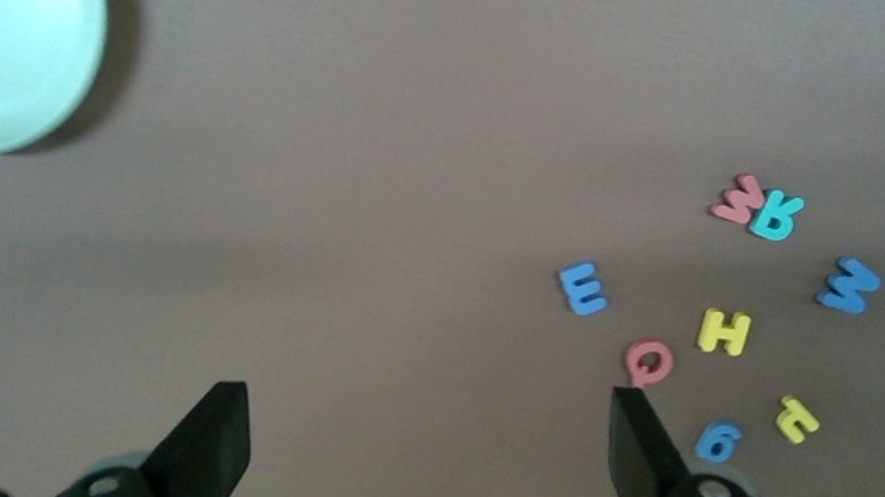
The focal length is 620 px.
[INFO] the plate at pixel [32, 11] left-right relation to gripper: left
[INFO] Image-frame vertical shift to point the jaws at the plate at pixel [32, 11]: up
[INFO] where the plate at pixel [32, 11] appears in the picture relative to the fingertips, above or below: above
